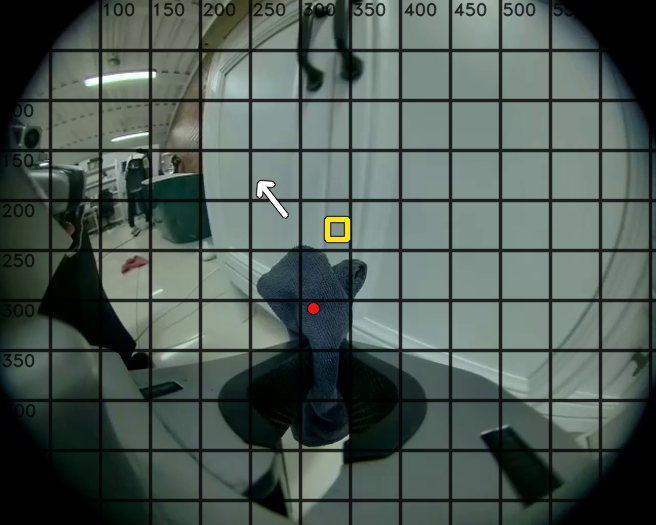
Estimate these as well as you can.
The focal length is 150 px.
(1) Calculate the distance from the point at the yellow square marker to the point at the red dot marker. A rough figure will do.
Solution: 7 cm
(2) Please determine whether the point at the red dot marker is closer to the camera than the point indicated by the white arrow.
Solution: yes
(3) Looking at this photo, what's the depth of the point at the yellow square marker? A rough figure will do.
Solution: 13 cm
